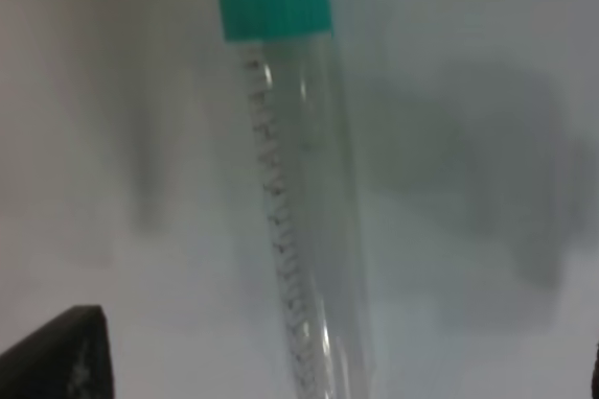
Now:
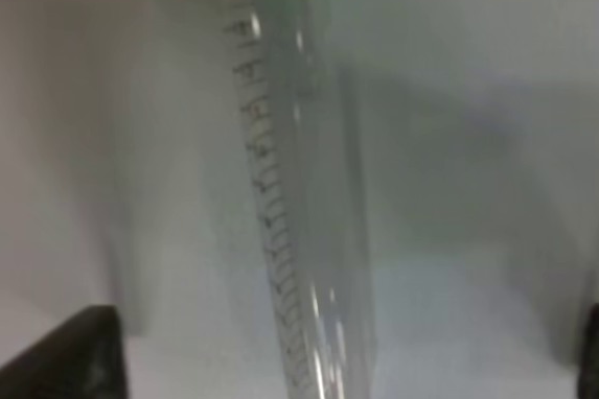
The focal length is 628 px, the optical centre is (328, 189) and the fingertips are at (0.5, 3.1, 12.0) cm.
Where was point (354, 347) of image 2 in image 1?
[355, 358]
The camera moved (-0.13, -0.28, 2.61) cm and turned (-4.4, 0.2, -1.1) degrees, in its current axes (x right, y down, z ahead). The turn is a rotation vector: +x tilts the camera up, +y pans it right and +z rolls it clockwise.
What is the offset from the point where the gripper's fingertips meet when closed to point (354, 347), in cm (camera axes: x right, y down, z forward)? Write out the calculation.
In image 1: (355, 358)
Lens distortion: small
Corrected for the turn = (355, 358) rotated by (4.4, -0.2, 1.1) degrees = (350, 308)
Shift in y = 308 - 347 = -39 px
Pixels from centre = 308 - 189 = 119 px
Depth = (focal length * move down - pixels from centre * move ahead) / shift = (628 * (-0.28) - 119 * 2.61) / (-39) = (-175.84 - 310.59) / (-39) = -486.43 / (-39) = 12.5 cm
Right of the camera = (x - centre x) * depth / focal length = (354 - 328) * 12.5 / 628 = 0.5 cm
Down from the camera = (y - centre y) * depth / focal length = (347 - 189) * 12.5 / 628 = 3.1 cm
Offset = (right, down, depth) - fingertips = (0.5, 3.1, 12.5) - (0.5, 3.1, 12.0) = (0.0, 0.0, 0.5) cm
Is that point where the fingertips would close? yes
